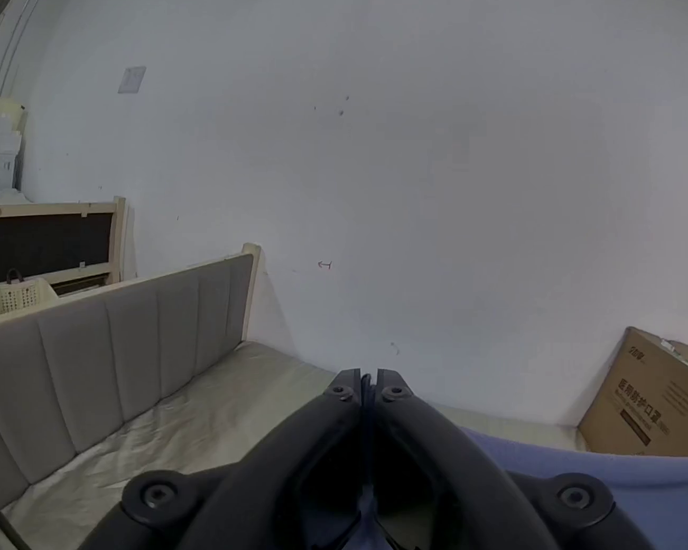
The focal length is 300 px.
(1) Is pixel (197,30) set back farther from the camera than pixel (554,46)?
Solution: yes
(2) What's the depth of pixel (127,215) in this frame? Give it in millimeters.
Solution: 1341 mm
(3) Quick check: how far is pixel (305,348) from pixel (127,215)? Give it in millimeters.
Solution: 1187 mm
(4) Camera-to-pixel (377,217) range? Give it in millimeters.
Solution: 1051 mm
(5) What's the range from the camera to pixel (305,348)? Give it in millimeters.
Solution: 1219 mm
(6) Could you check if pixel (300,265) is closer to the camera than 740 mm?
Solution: no
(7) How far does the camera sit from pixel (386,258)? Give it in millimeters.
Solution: 1073 mm
